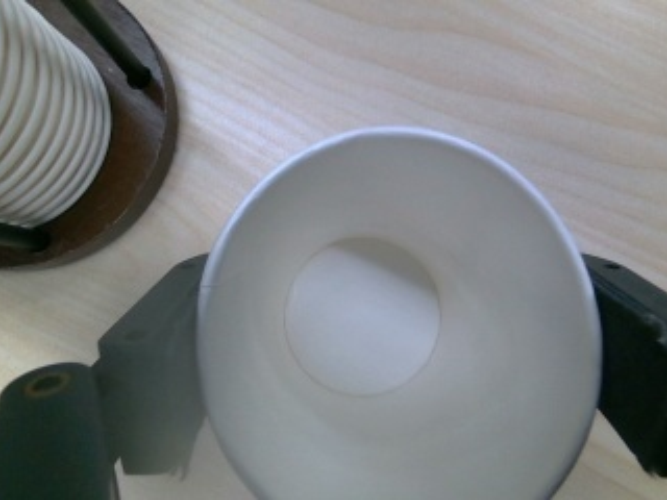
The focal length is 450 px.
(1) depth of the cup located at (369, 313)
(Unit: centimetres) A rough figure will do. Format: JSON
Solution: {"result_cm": 15}
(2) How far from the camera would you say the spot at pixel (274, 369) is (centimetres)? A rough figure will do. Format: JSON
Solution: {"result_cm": 12}
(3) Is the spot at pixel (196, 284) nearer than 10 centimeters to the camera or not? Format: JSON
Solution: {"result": true}
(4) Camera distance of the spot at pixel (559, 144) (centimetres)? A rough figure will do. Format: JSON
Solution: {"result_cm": 16}
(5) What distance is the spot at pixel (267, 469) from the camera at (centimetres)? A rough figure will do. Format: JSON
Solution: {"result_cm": 8}
